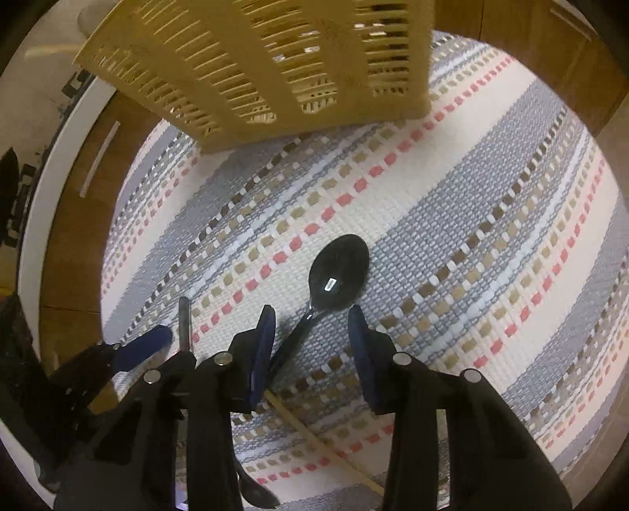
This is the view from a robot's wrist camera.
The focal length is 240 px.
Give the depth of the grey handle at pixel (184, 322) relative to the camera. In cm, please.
15.9cm
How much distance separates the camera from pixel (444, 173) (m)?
0.118m
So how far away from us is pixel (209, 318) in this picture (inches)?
6.1in
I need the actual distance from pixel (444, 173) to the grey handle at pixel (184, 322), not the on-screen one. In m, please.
0.202m
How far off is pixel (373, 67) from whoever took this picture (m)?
0.085m
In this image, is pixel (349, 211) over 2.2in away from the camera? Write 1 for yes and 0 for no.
1
